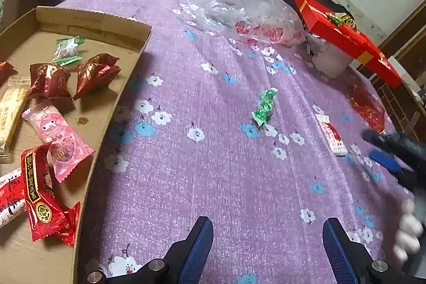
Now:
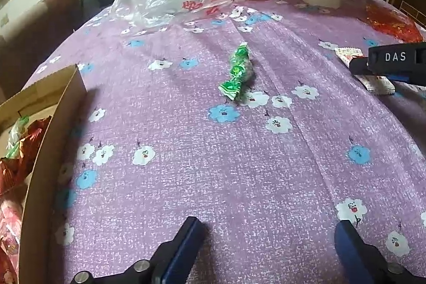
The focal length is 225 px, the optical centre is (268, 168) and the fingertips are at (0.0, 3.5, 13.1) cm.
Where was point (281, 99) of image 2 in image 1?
[283, 137]
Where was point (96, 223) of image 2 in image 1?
[152, 166]
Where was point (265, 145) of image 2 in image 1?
[271, 162]
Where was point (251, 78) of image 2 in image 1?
[270, 115]
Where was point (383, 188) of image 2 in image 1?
[325, 211]
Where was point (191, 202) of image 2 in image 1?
[226, 178]
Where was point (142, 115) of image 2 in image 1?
[195, 103]
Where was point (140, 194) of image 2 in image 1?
[192, 160]
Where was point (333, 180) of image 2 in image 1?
[301, 196]
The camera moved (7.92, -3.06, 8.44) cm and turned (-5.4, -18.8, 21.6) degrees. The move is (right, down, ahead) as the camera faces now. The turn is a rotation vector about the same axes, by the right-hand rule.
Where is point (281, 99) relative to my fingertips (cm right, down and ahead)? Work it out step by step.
Same point in image 1: (283, 137)
Lens distortion: small
With the camera's turn undone = (283, 137) rotated by (5.4, 18.8, -21.6) degrees = (342, 94)
Shift in x = 342 − 281 = 61 px
Pixels from centre = 342 − 268 = 74 px
Depth = (focal length × move right − pixels from centre × move ahead) / shift = (225 × 7.92 − 74 × 8.44) / 61 = (1782 − 624.56) / 61 = 1157.44 / 61 = 19.0 cm
Right of the camera ≈ 1.2 cm
Down from the camera ≈ -6.1 cm
From the fingertips = (right, down, depth) − fingertips = (1.2, -6.1, 19.0) − (0.0, 3.5, 13.1) = (1.2, -9.6, 5.9) cm
Between the fingers? no
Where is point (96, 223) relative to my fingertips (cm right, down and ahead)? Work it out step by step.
Same point in image 1: (152, 166)
Lens distortion: too large to triangulate
Estimated depth ≈ 11.5 cm
Right of the camera ≈ -11.5 cm
Down from the camera ≈ 3.7 cm
From the fingertips = (right, down, depth) − fingertips = (-11.5, 3.7, 11.5) − (0.0, 3.5, 13.1) = (-11.5, 0.2, -1.6) cm
Between the fingers? no
